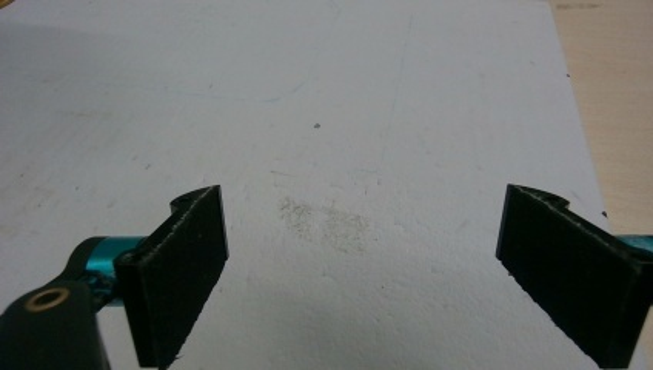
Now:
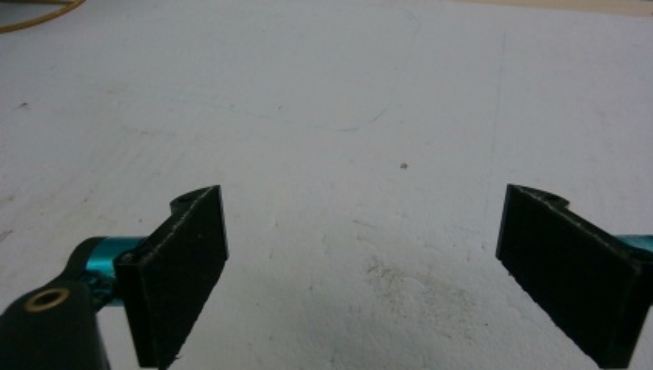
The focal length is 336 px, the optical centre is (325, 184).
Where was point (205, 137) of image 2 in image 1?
[140, 115]
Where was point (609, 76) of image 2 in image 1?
[491, 46]
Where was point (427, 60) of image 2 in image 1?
[343, 40]
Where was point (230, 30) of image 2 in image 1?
[165, 22]
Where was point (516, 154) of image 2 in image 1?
[412, 111]
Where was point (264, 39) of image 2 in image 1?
[197, 29]
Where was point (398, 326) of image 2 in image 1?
[304, 247]
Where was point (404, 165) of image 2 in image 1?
[317, 125]
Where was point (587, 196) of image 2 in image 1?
[464, 138]
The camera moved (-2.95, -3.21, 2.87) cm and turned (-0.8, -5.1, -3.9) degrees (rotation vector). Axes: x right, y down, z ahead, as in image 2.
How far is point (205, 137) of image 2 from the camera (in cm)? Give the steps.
Same point in image 1: (140, 115)
Lens distortion: small
With the camera's turn undone = (140, 115) rotated by (0.8, 5.1, 3.9) degrees = (182, 102)
Parallax in y = 102 − 137 = -35 px
Pixels from centre = 102 − 184 = -82 px
Depth = (focal length × move down − pixels from centre × move ahead) / parallax = (336 × (-3.21) − (-82) × 2.87) / (-35) = (-1078.56 − (-235.34)) / (-35) = -843.22 / (-35) = 24.1 cm
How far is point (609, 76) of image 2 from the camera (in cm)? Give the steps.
Same point in image 1: (491, 46)
Lens distortion: small
With the camera's turn undone = (491, 46) rotated by (0.8, 5.1, 3.9) degrees = (541, 47)
Parallax in x = 541 − 609 = -68 px
Pixels from centre = 541 − 325 = 216 px
Depth = (focal length × move right − pixels from centre × move ahead) / parallax = (336 × (-2.95) − 216 × 2.87) / (-68) = (-991.2 − 619.92) / (-68) = -1611.12 / (-68) = 23.7 cm
